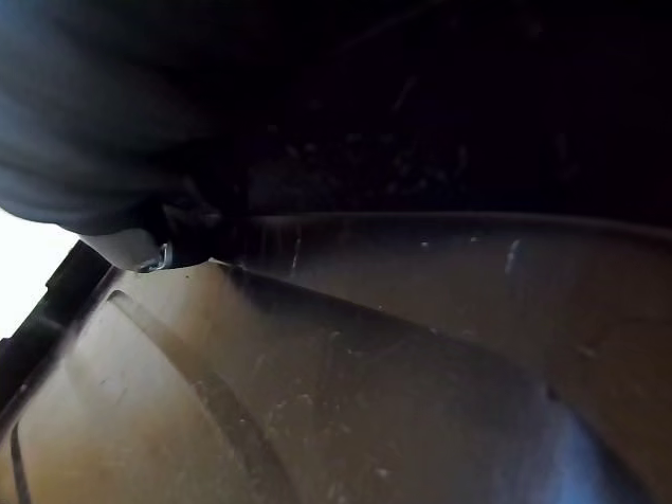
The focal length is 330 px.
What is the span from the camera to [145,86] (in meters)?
0.06

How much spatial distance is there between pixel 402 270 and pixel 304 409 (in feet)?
0.13

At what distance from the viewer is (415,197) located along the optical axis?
0.08m

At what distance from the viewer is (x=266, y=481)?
0.07 meters

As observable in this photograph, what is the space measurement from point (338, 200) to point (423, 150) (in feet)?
0.09

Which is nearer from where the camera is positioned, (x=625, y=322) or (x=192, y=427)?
(x=625, y=322)

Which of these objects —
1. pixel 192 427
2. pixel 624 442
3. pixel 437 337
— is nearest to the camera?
pixel 624 442

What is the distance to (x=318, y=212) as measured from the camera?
0.10 meters

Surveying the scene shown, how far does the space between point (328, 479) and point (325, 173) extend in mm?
69

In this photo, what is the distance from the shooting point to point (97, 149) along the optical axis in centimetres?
7.1

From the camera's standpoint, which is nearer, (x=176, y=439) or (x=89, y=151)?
(x=89, y=151)

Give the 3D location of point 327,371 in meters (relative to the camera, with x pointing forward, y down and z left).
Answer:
(0.079, 0.029, 0.002)

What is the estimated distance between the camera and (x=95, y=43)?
5.6 cm

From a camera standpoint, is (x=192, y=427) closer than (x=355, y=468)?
No

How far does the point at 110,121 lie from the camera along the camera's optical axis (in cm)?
6.7

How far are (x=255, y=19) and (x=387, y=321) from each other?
65 mm

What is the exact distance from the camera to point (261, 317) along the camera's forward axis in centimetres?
10.2

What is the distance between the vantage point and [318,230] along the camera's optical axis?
0.10m

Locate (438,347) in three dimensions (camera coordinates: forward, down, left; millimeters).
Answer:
(66, 19, -20)

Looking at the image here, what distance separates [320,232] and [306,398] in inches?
1.78

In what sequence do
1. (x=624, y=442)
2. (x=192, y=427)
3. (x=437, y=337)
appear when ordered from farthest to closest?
(x=192, y=427)
(x=437, y=337)
(x=624, y=442)

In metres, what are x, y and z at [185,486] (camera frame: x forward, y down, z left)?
(0.087, 0.065, 0.041)

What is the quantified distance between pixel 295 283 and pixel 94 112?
61 millimetres
